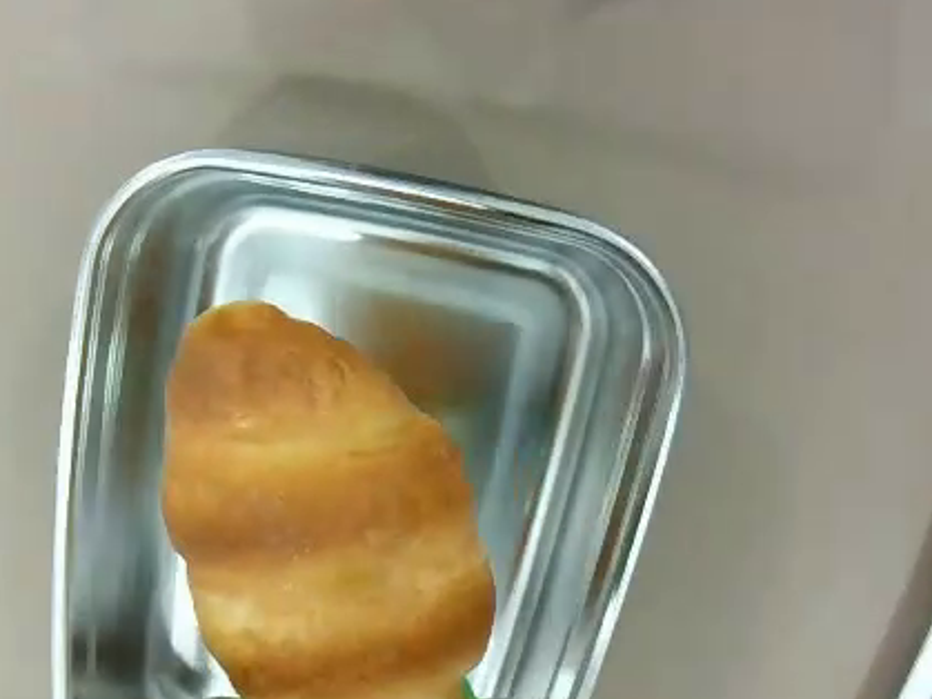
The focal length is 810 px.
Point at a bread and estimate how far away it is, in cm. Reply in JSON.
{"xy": [319, 508], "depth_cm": 9.6}
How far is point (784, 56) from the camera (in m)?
0.183
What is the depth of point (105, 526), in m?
0.197
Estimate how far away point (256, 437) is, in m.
0.096
